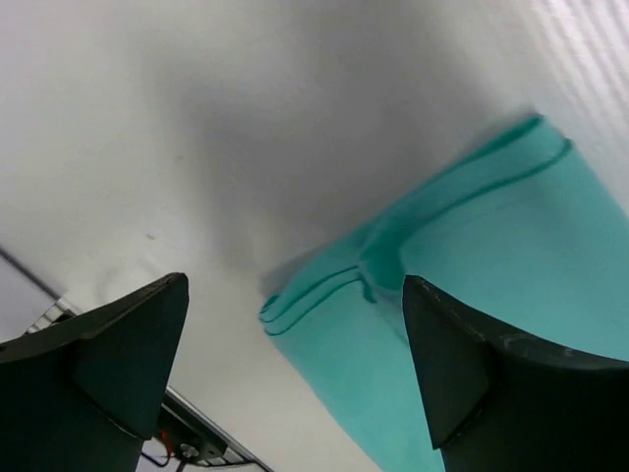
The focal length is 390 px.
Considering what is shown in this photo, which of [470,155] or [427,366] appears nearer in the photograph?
[427,366]

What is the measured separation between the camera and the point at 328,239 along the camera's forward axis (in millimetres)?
200

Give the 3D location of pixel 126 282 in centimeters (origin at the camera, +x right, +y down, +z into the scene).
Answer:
(-13.0, 3.1, 27.7)

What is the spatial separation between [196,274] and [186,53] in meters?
0.133

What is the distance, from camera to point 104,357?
91mm

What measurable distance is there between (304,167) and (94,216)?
0.152 metres

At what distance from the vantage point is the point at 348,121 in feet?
0.532

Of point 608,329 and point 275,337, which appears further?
point 275,337

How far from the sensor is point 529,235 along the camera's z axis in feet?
0.545

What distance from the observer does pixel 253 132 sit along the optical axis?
0.585 ft

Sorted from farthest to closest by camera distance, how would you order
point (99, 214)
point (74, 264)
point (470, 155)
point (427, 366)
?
point (74, 264) → point (99, 214) → point (470, 155) → point (427, 366)

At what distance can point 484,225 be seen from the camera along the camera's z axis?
0.170 metres

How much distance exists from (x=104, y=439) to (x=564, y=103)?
175 millimetres

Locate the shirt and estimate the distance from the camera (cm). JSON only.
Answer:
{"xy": [324, 296], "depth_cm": 22.0}

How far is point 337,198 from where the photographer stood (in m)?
0.185

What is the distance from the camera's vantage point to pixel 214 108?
0.177 meters

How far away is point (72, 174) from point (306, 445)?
0.277 m

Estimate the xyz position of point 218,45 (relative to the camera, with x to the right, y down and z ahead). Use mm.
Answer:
(-37, -81, 160)
